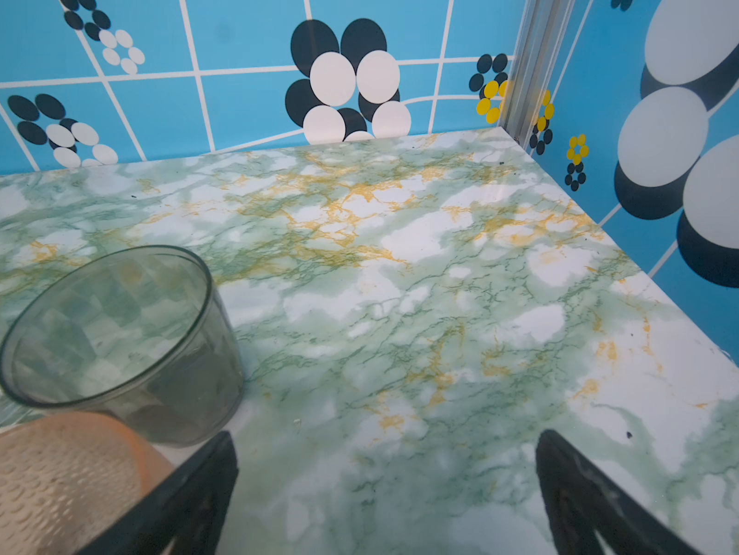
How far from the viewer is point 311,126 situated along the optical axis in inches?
16.37

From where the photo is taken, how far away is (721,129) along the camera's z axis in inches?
8.71

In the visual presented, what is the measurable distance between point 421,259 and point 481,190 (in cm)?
11.8

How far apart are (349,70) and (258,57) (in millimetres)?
105

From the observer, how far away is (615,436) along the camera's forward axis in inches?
6.48

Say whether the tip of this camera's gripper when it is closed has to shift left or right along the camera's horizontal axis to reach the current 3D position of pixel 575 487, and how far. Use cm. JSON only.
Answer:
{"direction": "right", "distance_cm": 4.7}

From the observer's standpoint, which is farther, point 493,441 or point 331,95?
point 331,95

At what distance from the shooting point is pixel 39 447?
10.1 centimetres

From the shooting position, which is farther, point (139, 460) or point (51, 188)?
point (51, 188)

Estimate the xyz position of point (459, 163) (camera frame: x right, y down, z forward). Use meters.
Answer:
(0.104, -0.122, 0.347)

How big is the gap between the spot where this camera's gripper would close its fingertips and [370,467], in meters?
0.079

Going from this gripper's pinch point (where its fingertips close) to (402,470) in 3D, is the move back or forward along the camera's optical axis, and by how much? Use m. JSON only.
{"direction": "forward", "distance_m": 0.065}

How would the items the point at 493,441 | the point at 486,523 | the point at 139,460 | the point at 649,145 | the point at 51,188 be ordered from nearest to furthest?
the point at 139,460, the point at 486,523, the point at 493,441, the point at 649,145, the point at 51,188

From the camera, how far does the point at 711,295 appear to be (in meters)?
0.242

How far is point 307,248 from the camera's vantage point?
10.51 inches

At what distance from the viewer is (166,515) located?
0.068 meters

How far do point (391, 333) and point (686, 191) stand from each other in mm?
278

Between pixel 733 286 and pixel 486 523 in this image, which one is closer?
pixel 486 523

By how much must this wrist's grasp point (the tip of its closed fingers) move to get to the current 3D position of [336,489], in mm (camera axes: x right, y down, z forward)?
(-20, 50, 61)

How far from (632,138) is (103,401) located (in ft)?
1.394

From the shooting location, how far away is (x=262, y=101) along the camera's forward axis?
38.8 centimetres

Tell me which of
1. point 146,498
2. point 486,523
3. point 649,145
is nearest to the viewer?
point 146,498

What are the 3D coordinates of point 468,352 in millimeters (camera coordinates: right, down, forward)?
(65, 45, 200)

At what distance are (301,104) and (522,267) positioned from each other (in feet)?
1.069

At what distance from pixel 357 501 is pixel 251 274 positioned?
0.167 metres

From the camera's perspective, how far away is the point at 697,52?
229 mm

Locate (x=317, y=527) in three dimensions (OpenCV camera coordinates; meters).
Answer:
(-0.024, 0.108, 0.148)
